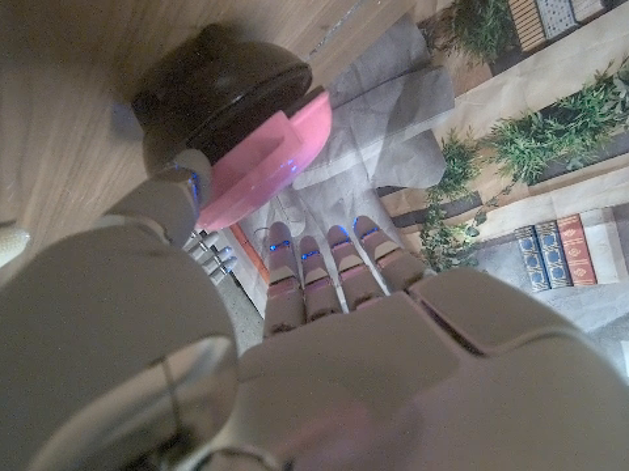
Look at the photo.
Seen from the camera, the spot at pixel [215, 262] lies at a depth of 16.8 inches.
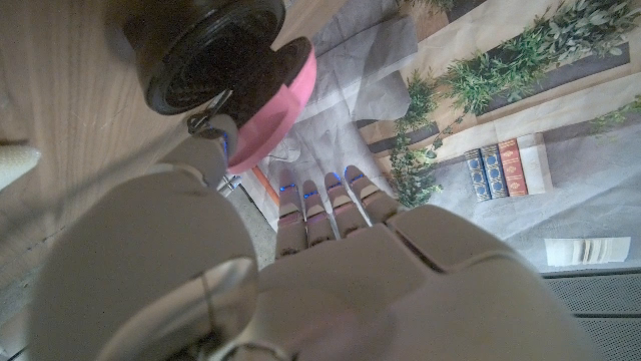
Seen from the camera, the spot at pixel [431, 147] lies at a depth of 21.6 inches.
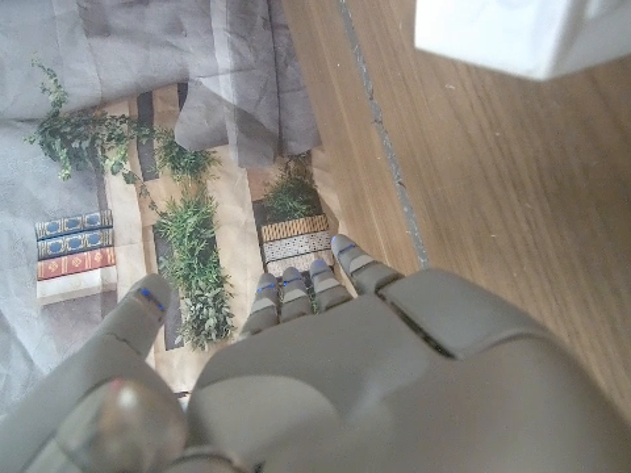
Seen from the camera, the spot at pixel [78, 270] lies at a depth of 18.9 inches.
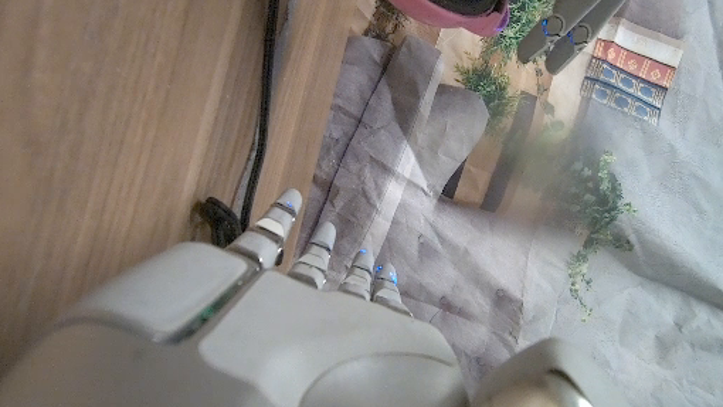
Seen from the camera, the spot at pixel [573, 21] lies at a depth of 7.6 inches.
